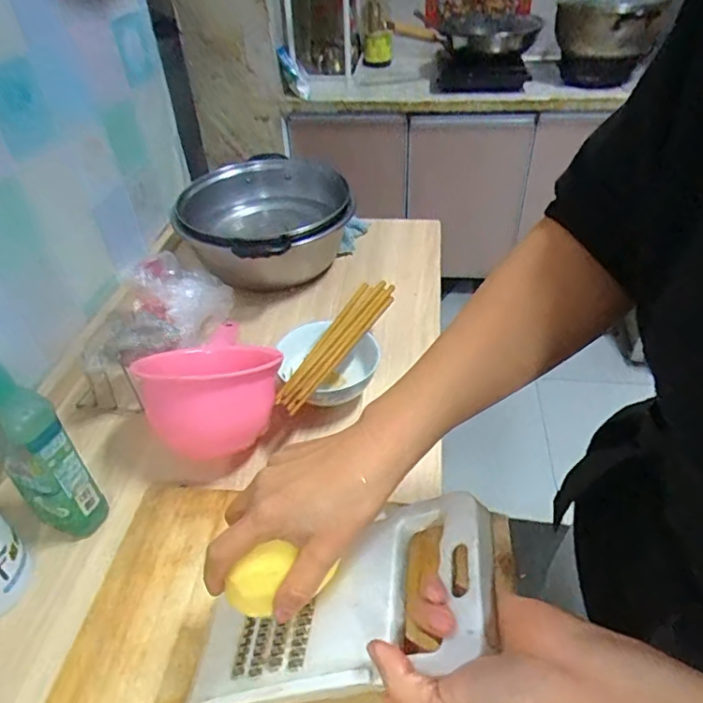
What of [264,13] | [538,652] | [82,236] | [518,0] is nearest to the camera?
[538,652]

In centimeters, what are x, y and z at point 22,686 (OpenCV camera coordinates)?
(-27.0, 27.5, 43.4)

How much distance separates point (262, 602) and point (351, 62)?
6.173 ft

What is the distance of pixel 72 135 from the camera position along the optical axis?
726 millimetres

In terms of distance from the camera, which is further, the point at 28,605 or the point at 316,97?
the point at 316,97

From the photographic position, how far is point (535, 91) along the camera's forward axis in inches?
64.10

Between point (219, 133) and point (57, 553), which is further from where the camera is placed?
point (219, 133)

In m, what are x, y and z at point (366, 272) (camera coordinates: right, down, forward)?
(0.025, -0.135, 0.901)

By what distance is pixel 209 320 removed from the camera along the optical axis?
2.432ft

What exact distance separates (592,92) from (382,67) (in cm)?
74.4

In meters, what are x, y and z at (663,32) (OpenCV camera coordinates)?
(0.935, -0.958, 1.587)

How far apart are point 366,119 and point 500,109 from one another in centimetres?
42.0

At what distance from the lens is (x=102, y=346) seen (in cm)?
60.2

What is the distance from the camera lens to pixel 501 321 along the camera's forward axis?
0.31 metres

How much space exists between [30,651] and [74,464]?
0.16 meters

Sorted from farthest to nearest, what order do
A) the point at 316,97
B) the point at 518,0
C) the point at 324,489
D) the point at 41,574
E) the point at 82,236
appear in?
the point at 518,0
the point at 316,97
the point at 82,236
the point at 41,574
the point at 324,489

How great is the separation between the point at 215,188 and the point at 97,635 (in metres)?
0.70

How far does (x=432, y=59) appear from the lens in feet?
6.63

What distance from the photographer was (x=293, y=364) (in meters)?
0.67

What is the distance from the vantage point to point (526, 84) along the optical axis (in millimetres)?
1626

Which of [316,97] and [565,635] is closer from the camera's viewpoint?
[565,635]

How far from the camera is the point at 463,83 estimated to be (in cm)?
164.6

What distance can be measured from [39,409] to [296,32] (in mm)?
1694
